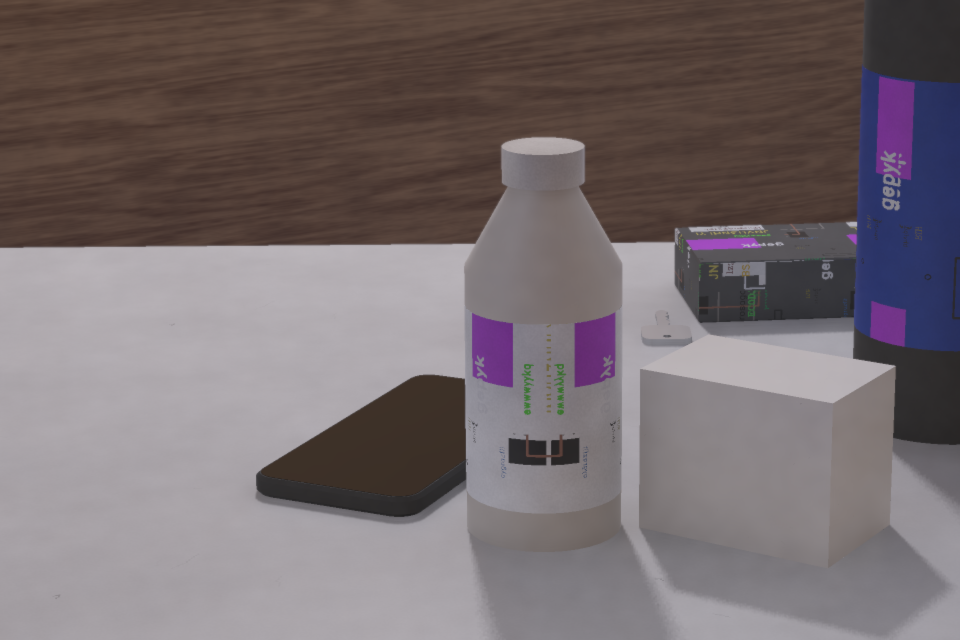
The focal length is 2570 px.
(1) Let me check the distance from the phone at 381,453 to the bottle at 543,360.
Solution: That's roughly 12.6 cm.
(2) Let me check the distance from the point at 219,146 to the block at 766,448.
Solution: That's roughly 255.5 cm.
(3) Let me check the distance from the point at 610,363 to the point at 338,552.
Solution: That's roughly 12.1 cm.
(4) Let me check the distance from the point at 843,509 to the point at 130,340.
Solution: That's roughly 41.2 cm.
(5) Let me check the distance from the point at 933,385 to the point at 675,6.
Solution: That's roughly 272.2 cm.
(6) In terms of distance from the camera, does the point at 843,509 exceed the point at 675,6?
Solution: No
